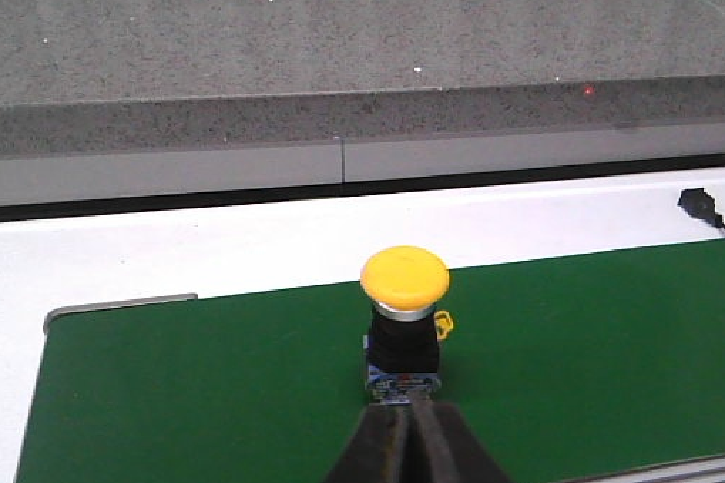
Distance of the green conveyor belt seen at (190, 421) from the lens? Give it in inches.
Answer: 12.9 in
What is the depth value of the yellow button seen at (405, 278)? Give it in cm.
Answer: 30.1 cm
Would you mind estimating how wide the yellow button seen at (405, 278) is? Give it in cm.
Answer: 3.8 cm
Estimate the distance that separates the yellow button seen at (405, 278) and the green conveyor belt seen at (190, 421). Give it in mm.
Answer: 124 mm
